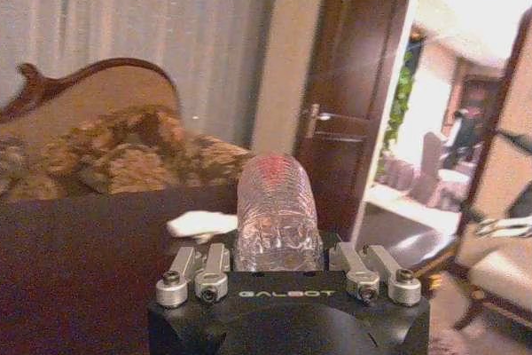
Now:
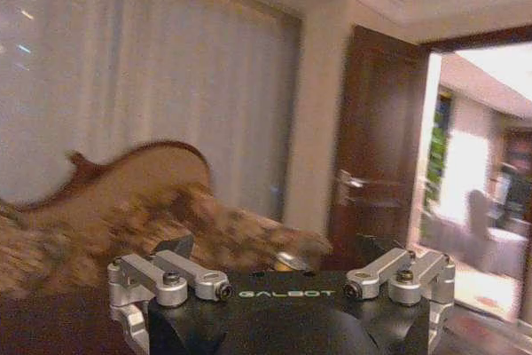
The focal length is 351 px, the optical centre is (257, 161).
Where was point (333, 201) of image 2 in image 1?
[301, 133]
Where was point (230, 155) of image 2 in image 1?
[197, 82]
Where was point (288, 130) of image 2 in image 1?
[258, 60]
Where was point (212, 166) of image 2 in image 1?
[178, 91]
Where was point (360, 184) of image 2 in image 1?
[329, 118]
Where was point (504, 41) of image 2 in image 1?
out of view
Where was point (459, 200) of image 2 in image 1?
[416, 141]
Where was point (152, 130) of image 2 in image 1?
[114, 46]
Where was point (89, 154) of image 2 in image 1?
[42, 67]
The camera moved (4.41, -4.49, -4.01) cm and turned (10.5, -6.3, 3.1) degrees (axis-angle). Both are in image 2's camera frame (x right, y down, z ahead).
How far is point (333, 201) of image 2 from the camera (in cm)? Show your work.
Match in image 1: (301, 133)
Lens distortion: small
Without the rotation = (301, 133) rotated by (-10.5, 6.3, -3.1) degrees = (341, 194)
Disparity in x = 341 − 333 = 8 px, too small to triangulate
Depth ≈ 251.4 cm
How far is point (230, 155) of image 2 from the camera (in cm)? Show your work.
Match in image 1: (197, 82)
Lens distortion: small
Without the rotation = (197, 82) rotated by (-10.5, 6.3, -3.1) degrees = (235, 150)
Disparity in x = 235 − 230 = 5 px, too small to triangulate
Depth ≈ 311.4 cm
